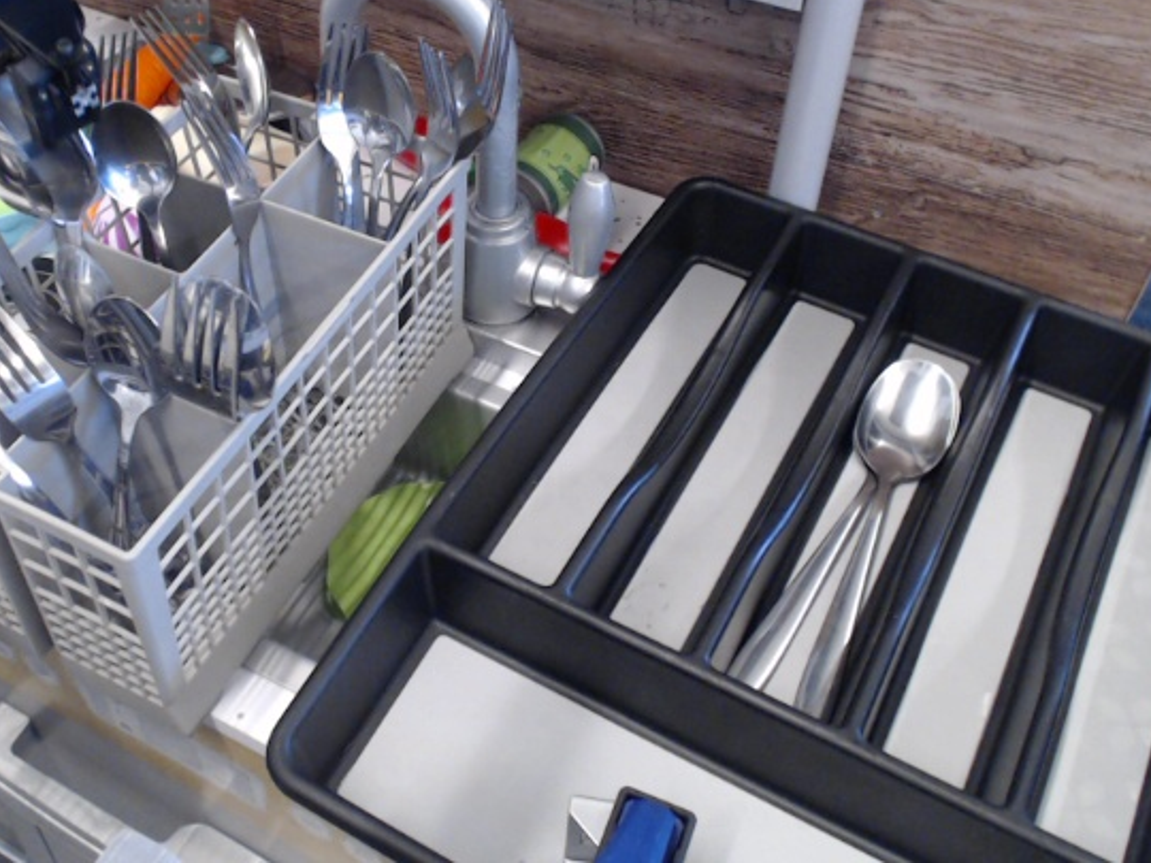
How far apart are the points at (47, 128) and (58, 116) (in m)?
0.013
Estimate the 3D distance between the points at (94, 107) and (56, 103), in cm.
2.6
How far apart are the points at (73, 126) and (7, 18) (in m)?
0.063
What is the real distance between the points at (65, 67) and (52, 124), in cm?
4.3
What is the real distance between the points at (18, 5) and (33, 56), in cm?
2.0
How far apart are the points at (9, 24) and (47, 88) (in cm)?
2.5
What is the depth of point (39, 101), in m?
0.462
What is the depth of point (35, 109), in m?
0.467
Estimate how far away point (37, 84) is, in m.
0.455
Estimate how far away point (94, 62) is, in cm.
46.9
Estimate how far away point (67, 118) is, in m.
0.497
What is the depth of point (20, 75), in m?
0.457
